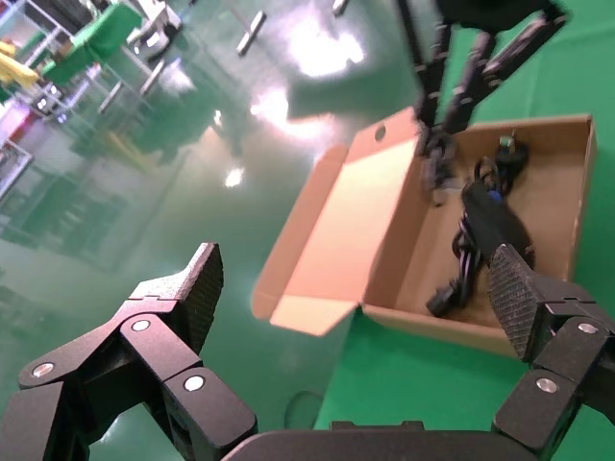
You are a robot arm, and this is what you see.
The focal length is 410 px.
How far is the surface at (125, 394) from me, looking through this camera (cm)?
~10.5 centimetres
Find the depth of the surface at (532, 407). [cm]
~7.6 centimetres
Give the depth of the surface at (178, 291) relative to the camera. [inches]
~4.9 inches
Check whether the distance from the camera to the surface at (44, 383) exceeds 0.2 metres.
no
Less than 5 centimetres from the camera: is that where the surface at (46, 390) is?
no
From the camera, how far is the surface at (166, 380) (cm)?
~8.8 centimetres
